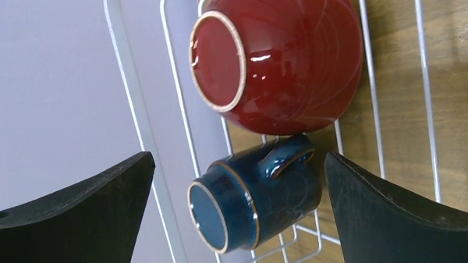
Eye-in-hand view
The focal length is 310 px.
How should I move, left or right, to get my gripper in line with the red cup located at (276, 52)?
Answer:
Right for the red cup located at (276, 52).
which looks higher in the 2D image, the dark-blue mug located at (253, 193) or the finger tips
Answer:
The finger tips are higher in the 2D image.
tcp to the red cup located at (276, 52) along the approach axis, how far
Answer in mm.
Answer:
About 49 millimetres along the axis.
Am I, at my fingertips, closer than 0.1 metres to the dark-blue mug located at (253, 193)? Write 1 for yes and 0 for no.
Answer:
1
